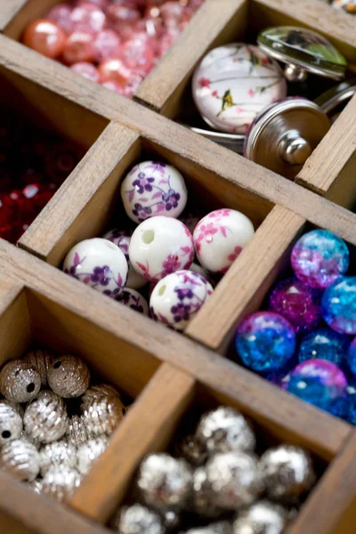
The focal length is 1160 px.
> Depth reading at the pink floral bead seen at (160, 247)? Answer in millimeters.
Depth: 206 mm.
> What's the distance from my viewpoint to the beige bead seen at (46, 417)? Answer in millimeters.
I'd say 202 mm.
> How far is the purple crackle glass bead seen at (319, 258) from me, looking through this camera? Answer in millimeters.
Looks like 199 mm.
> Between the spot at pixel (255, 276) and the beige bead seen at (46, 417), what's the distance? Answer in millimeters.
44 mm
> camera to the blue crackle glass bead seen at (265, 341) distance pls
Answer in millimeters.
Around 195 mm.
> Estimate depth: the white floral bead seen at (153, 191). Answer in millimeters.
212 mm or so.
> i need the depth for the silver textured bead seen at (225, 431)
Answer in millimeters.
184 mm or so.
